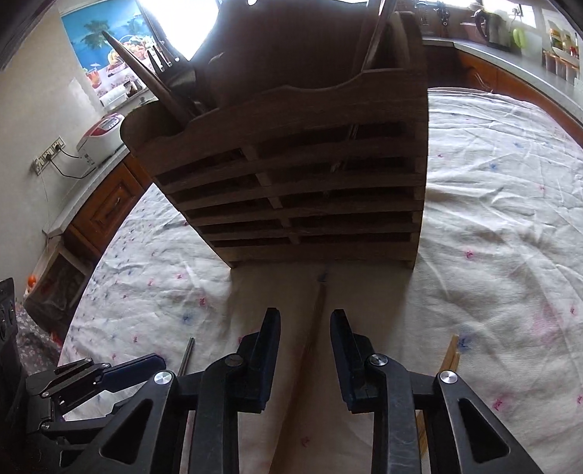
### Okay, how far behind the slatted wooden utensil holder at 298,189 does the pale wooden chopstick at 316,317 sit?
around 26 mm

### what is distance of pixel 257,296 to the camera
around 160 mm

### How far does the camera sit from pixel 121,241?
around 307 mm

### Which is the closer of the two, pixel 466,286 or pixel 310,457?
pixel 310,457

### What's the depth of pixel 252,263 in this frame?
around 180 mm

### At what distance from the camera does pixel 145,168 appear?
around 117 mm

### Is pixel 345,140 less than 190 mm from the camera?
yes

